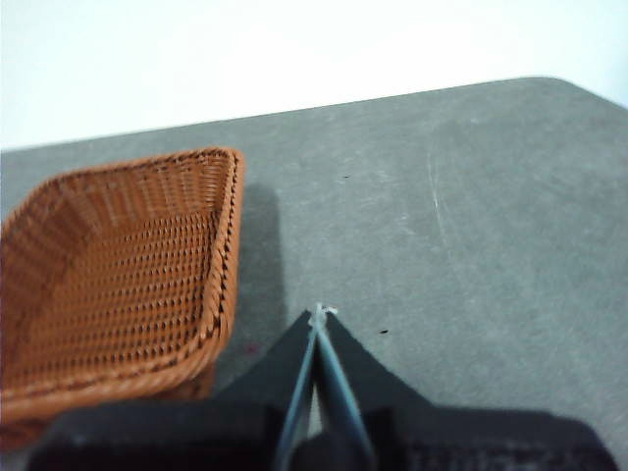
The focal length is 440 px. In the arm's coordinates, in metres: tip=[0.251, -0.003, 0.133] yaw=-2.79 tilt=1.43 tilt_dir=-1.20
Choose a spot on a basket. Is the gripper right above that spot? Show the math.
Basket: pixel (119, 276)
Spot straight below the gripper: below the picture
Gap right in the picture ≈ -0.180 m
Gap up in the picture ≈ 0.199 m
Picture right, in the arm's axes = (cos(yaw), sin(yaw)) = (cos(-2.79), sin(-2.79)) = (-0.939, -0.344)
Picture up, in the arm's axes = (-sin(yaw), cos(yaw)) = (0.344, -0.939)
Move = gap right × picture right + gap up × picture up = -0.180 × (-0.939, -0.344) + 0.199 × (0.344, -0.939) = (0.237, -0.125) m
Goal = tip + move = (0.251, -0.003) + (0.237, -0.125) = (0.488, -0.128) m
Length of the move = √(0.237² + (-0.125)²) = 0.268 m
Lined up (within 0.02 m)? 0.268 ≥ 0.02, so no
